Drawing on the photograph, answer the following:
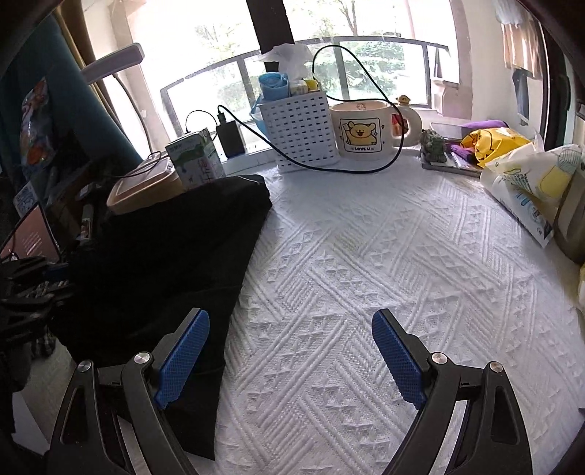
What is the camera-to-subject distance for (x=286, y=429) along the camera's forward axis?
0.106 m

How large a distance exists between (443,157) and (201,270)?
1.087 ft

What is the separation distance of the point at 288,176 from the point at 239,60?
174.5 cm

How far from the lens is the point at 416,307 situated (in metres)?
0.141

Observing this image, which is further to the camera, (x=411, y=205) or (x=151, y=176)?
(x=151, y=176)

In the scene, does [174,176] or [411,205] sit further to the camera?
[174,176]

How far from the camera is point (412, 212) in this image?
206 millimetres

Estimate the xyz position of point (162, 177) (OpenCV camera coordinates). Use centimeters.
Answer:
(-22.1, -12.8, 33.2)

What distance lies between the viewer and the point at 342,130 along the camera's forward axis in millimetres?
287

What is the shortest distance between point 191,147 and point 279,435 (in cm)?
34.7

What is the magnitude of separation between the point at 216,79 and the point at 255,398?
2.058 meters

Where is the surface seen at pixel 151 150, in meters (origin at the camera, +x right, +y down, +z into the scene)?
(-1.261, -0.913, 1.618)

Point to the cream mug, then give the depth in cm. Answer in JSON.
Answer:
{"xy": [362, 128], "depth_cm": 26.9}

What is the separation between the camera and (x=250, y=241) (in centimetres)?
22.8

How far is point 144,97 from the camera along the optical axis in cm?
130.6

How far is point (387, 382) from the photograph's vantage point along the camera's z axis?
0.113 m

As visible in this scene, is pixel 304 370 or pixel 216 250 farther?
pixel 216 250

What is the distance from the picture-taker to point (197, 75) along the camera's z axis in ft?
4.404
